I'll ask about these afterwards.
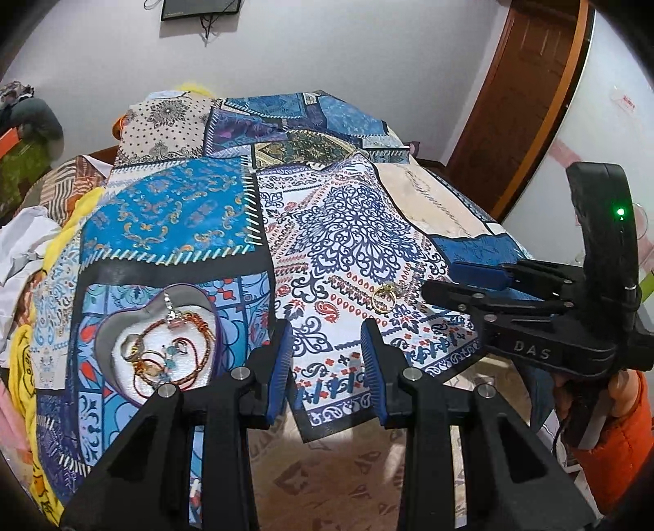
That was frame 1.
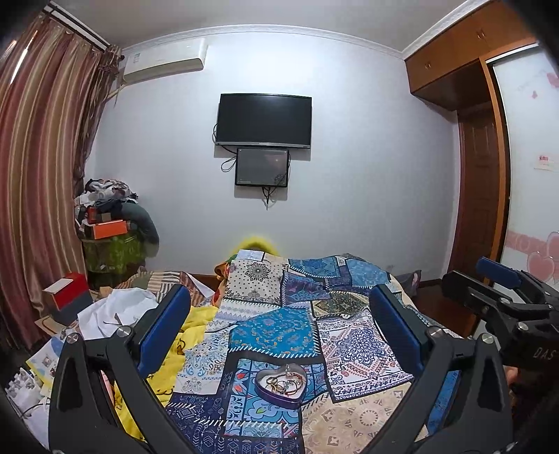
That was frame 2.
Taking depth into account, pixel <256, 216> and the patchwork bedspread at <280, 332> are 126.8 cm apart.
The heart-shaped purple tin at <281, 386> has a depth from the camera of 31.6 cm.
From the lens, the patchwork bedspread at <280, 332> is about 51.4 cm away.
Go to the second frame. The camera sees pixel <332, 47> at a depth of 147.6 cm.
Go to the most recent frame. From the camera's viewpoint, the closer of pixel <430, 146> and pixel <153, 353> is pixel <153, 353>.
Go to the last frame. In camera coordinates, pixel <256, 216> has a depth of 171.8 cm.
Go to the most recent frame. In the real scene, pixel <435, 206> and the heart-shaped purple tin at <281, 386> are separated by 224.4 cm, point to point.
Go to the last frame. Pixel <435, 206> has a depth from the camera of 180.3 cm.
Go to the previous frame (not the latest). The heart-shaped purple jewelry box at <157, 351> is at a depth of 13.3 cm.
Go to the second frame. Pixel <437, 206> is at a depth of 180.4 cm.
